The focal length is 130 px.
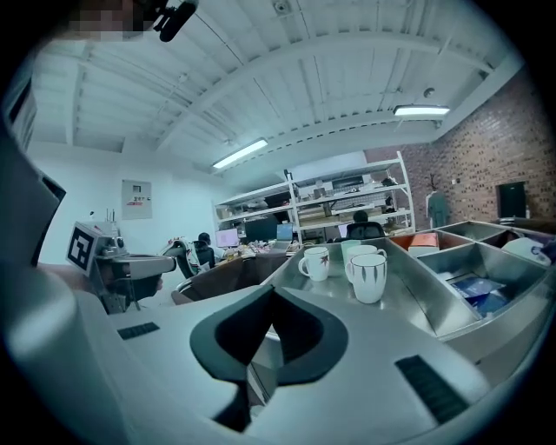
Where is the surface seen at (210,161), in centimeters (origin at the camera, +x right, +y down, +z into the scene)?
(-152.2, -149.8, 287.6)

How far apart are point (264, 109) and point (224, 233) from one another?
2348mm

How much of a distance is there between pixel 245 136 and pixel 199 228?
2125mm

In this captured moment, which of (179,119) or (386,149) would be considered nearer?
(179,119)

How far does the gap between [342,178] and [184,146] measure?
10.553 ft

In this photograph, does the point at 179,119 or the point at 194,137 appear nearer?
the point at 179,119

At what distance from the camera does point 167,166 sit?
1891 millimetres

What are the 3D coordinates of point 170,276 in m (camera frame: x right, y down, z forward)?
(-1.673, 0.894, 1.742)

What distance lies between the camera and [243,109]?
1.56 metres

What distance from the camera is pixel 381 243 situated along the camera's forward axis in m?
0.40

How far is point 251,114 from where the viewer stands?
1694mm

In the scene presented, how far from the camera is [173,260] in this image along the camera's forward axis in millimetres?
191

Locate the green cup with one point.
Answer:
(350, 243)

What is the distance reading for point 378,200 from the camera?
2889mm

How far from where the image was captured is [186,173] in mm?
2484

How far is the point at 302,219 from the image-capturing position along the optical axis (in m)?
2.25

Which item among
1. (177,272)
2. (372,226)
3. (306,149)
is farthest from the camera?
(306,149)

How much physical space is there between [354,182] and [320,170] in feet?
8.08

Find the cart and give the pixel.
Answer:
[408,299]
